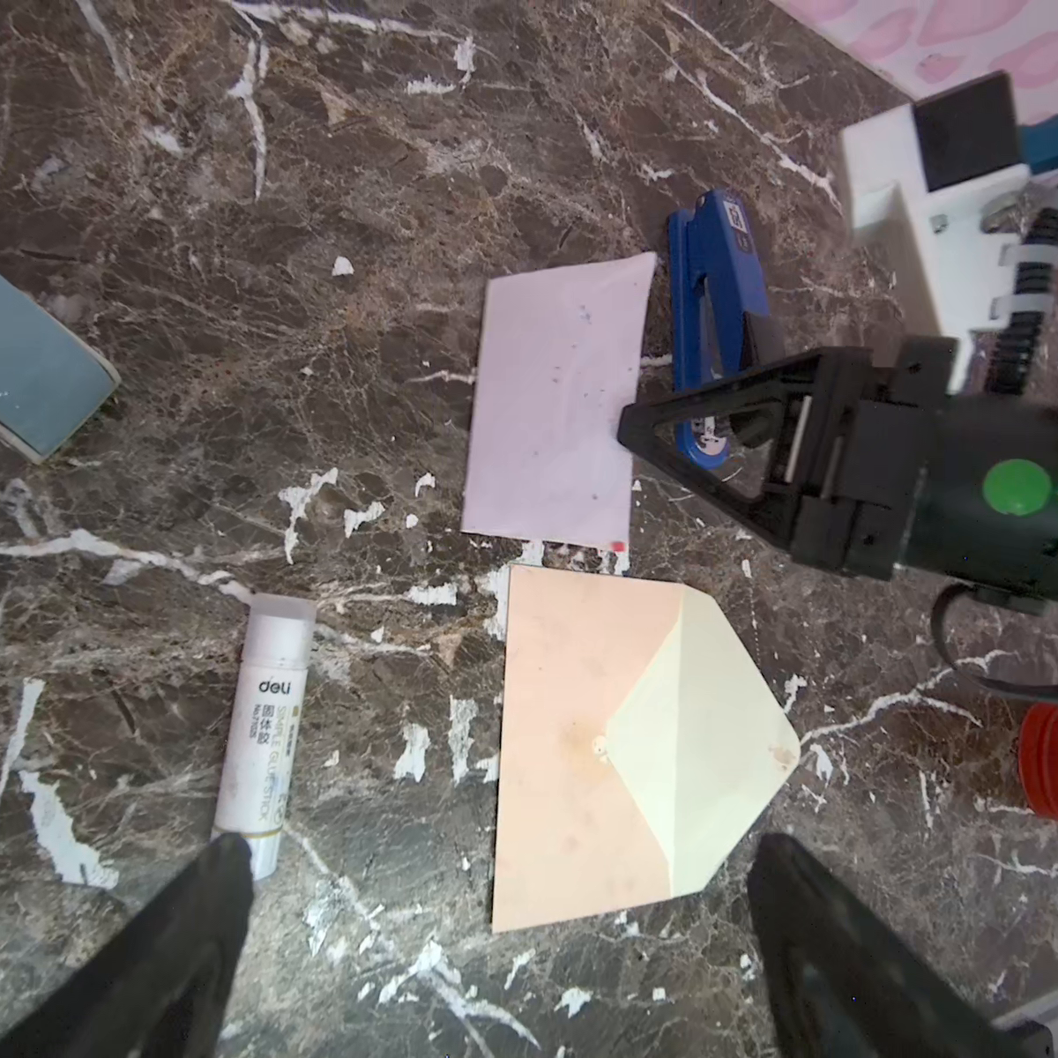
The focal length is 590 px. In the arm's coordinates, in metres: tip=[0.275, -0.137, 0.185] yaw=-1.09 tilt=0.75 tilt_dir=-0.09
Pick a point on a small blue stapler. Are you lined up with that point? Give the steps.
Small blue stapler: pixel (714, 311)
Going straight down, the gripper lands at: (303, 716)
Gap right in the image ≈ 0.214 m
Gap up in the image ≈ 0.203 m
Image right, in the arm's axes = (cos(yaw), sin(yaw)) = (cos(-1.09), sin(-1.09)) = (0.462, -0.887)
Image up, in the arm's axes = (-sin(yaw), cos(yaw)) = (0.887, 0.462)
Move = gap right · image right + gap up · image up = 0.214 · (0.462, -0.887) + 0.203 · (0.887, 0.462) = (0.279, -0.096) m
Goal = tip + move = (0.275, -0.137) + (0.279, -0.096) = (0.554, -0.233) m
Length of the move = √(0.279² + (-0.096)²) = 0.295 m
Lined up (within 0.02 m)? 0.295 ≥ 0.02, so no
